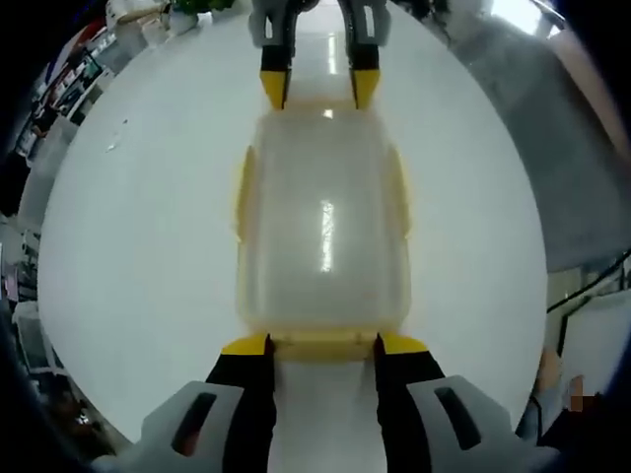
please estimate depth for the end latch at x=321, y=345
10.9 centimeters
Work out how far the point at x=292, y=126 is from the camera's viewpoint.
15.2 centimeters
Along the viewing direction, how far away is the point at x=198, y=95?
18.6 centimeters
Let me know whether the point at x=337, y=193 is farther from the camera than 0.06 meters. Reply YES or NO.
YES
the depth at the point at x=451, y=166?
15.3 centimeters
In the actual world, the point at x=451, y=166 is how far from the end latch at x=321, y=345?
17.5 centimeters
